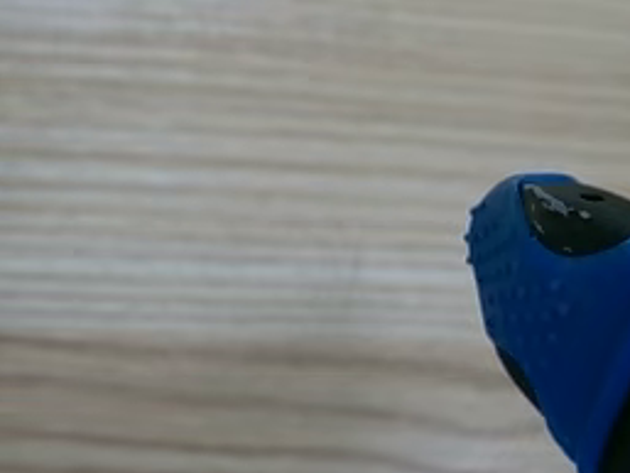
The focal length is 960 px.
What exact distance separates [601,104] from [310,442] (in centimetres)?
8.5

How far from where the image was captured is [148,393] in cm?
17.3

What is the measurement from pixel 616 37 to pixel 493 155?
1.29 inches

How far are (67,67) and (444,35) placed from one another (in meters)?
0.069

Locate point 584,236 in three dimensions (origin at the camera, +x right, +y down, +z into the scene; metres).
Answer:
(0.026, 0.000, 0.098)

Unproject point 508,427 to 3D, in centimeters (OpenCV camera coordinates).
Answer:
(3.6, 3.7, 19.5)

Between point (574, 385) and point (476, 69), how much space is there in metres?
0.094

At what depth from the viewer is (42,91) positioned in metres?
0.160

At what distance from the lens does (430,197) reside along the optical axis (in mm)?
184

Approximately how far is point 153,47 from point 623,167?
0.307 ft

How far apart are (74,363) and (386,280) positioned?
2.33 inches

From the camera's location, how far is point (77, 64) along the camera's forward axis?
16.1 centimetres

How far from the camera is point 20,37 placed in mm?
158

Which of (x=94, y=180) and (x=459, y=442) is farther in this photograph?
(x=459, y=442)

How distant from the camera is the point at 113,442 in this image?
6.79 inches

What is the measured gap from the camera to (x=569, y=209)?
0.330ft

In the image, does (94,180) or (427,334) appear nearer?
(94,180)

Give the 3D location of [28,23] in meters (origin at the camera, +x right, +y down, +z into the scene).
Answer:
(-0.049, -0.037, 0.158)

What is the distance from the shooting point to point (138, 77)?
165 mm

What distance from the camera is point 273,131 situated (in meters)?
0.173
